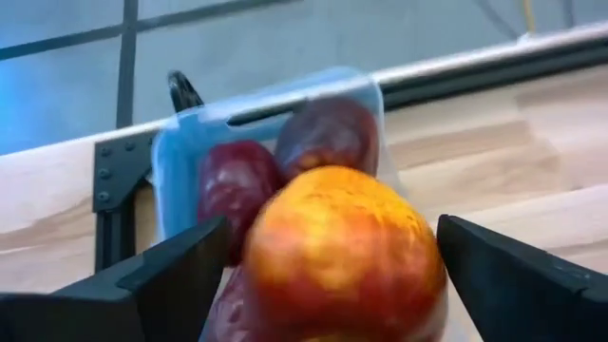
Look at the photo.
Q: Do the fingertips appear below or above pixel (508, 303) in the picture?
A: In the picture, the fingertips are above pixel (508, 303).
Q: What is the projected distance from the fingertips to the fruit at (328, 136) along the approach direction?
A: 4.2 centimeters ahead.
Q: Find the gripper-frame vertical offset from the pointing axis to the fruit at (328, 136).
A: Shift 2.3 centimeters up.
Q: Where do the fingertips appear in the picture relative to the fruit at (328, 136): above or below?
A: The fingertips appear below the fruit at (328, 136) in the picture.
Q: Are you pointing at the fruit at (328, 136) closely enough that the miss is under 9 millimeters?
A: no
